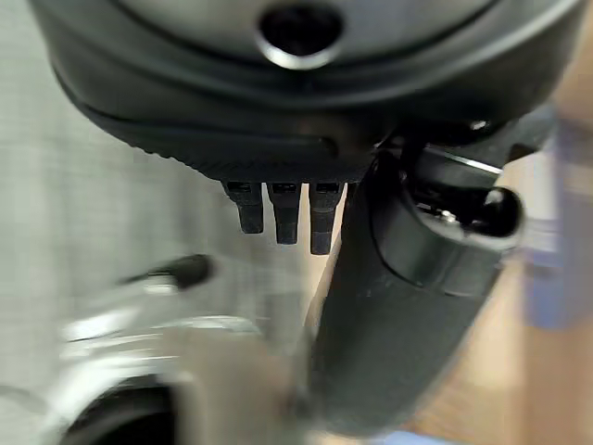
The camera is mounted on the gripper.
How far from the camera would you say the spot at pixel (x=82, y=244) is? Roughly 540 mm from the viewpoint.
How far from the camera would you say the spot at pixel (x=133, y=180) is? 576 mm or so.
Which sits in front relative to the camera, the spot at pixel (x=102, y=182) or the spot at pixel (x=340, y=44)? Should be the spot at pixel (x=340, y=44).
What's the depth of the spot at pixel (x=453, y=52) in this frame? About 43 mm.
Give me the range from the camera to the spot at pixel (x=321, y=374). Around 81 mm.
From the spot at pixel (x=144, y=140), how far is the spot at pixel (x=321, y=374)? Best guess: 75 mm.
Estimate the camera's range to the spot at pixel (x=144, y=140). 63 mm from the camera.
